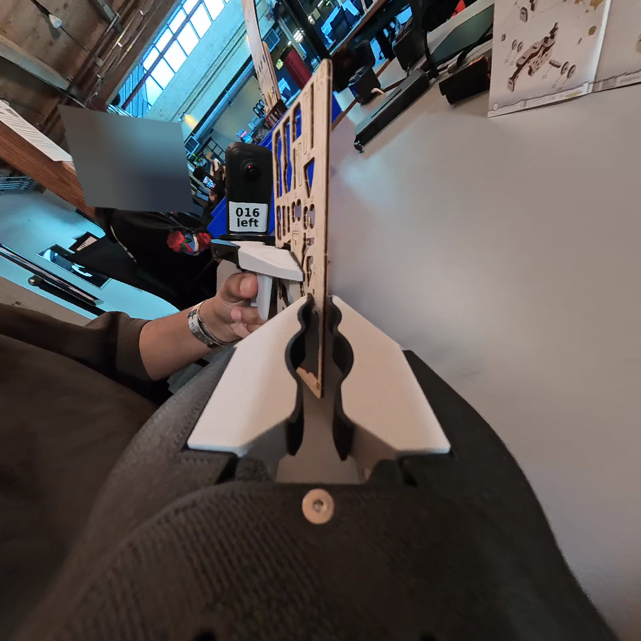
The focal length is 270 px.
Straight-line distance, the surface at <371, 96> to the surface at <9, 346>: 81 cm.
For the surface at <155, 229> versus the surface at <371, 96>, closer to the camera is the surface at <371, 96>.
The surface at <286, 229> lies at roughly 19 cm from the camera.
